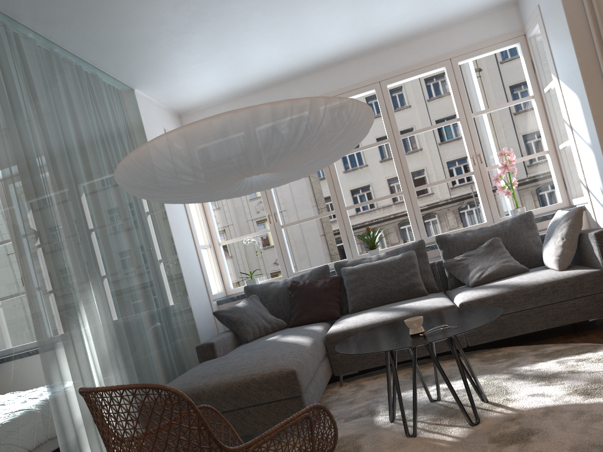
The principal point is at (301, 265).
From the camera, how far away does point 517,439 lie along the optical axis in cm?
214

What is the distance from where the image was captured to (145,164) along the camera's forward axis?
2419 millimetres

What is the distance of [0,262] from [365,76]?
380 centimetres

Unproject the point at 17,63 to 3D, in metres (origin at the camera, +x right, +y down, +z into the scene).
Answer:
(-1.65, -1.17, 3.03)

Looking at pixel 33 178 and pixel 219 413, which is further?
pixel 33 178

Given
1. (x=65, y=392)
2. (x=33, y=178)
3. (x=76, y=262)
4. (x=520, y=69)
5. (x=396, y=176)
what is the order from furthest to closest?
1. (x=396, y=176)
2. (x=520, y=69)
3. (x=76, y=262)
4. (x=33, y=178)
5. (x=65, y=392)

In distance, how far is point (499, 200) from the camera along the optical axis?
53852mm

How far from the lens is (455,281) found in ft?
14.1

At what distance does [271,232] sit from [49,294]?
280 centimetres

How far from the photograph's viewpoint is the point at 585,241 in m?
3.58

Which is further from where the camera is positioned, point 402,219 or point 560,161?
point 402,219

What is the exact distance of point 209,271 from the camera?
3625cm

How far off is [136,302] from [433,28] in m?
3.71

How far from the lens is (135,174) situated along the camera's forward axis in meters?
2.52

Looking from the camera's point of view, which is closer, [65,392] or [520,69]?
[65,392]

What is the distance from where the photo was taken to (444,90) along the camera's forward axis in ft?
181

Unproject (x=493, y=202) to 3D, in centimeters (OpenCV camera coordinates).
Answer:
(182, -60, 494)

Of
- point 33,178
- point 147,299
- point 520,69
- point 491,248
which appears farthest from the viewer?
point 520,69

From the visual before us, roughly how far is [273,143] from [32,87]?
5.63 feet

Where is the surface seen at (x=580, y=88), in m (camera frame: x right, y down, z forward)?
(2.13, -1.34, 3.96)

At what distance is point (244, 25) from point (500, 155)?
250 centimetres

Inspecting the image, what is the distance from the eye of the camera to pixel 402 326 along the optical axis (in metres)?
2.78

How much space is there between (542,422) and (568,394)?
344mm
